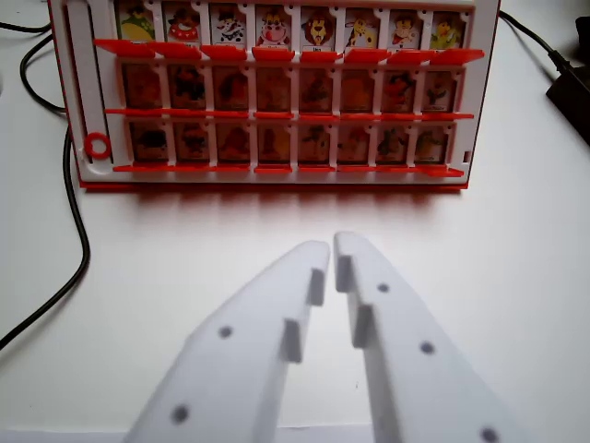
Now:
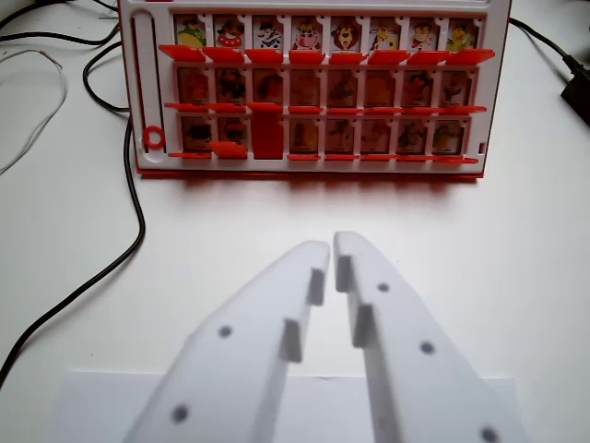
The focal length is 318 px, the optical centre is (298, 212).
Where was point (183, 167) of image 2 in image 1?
[135, 180]
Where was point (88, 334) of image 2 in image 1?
[25, 384]
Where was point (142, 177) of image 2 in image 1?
[86, 191]
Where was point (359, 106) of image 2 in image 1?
[334, 110]
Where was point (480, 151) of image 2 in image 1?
[465, 160]
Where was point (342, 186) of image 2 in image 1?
[318, 199]
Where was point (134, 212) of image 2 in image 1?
[76, 233]
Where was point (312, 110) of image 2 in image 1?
[282, 114]
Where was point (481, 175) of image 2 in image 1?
[466, 186]
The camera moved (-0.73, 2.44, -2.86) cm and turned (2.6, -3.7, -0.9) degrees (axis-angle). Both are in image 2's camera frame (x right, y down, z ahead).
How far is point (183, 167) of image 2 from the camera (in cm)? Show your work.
In image 1: (135, 180)
Lens distortion: small
With the camera's turn undone = (135, 180) rotated by (-2.6, 3.7, 0.9) degrees = (161, 193)
Disparity in y = 193 - 167 = 26 px
Pixels from centre = 193 - 212 = -19 px
Depth = (focal length * move down - pixels from centre * move ahead) / disparity = (318 * 2.44 - (-19) * (-2.86)) / 26 = (775.92 - 54.34) / 26 = 721.58 / 26 = 27.8 cm
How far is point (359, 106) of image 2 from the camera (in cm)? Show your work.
In image 1: (334, 110)
Lens distortion: small
With the camera's turn undone = (334, 110) rotated by (-2.6, 3.7, 0.9) degrees = (356, 126)
Disparity in y = 126 - 106 = 20 px
Pixels from centre = 126 - 212 = -86 px
Depth = (focal length * move down - pixels from centre * move ahead) / disparity = (318 * 2.44 - (-86) * (-2.86)) / 20 = (775.92 - 245.96) / 20 = 529.96 / 20 = 26.5 cm
